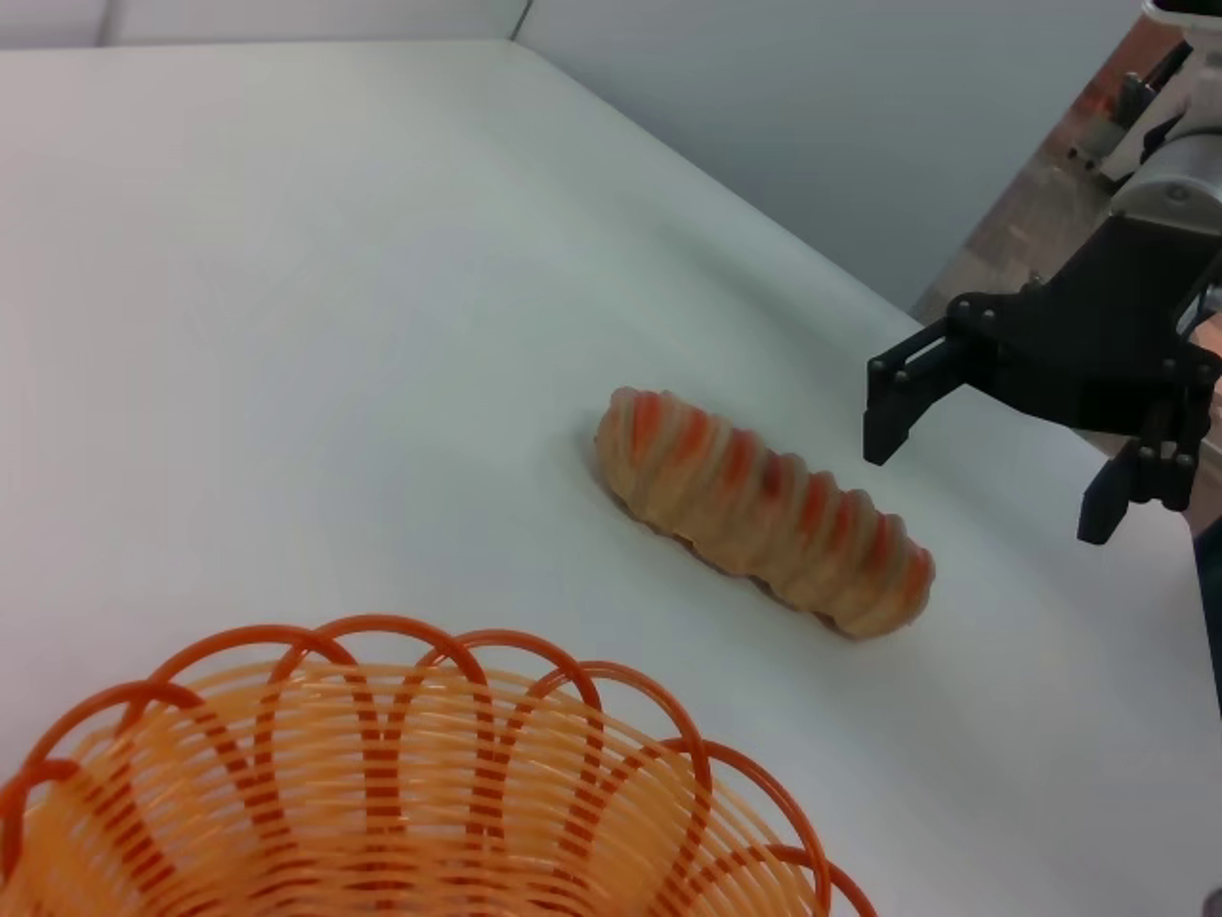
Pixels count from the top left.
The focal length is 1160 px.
Across, is the loaf bigger than 3.8 centimetres? Yes.
I'd like the real length of the loaf, please. Approx. 13.3 centimetres.
Is it the basket or the loaf that's farther from the camera? The loaf.
how far between the loaf at column 766, row 520 and the basket at column 308, row 782 Approx. 20.6 centimetres.
